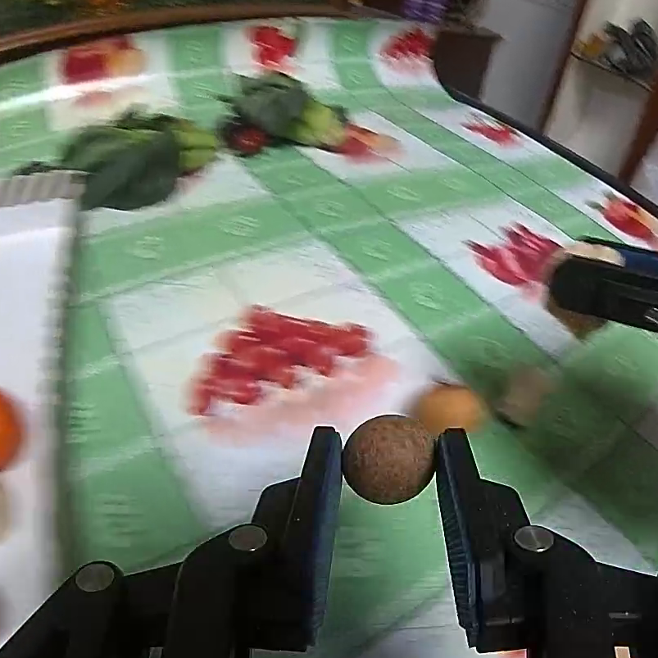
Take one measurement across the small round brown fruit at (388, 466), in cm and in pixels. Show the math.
True size ≈ 2.2 cm
Edges: (388, 415), (388, 503)
Size in the image = 503 - 415 = 88 px
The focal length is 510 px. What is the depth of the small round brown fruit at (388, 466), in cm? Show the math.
Depth = focal length · true size / size in the image = 510 · 2.2 / 88 = 12.8 cm
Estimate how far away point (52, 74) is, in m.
0.37
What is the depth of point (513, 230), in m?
0.37
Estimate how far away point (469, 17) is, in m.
1.52
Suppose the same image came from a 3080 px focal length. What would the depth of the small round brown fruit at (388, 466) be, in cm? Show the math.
Depth = focal length · true size / size in the image = 3080 · 2.2 / 88 = 77.0 cm
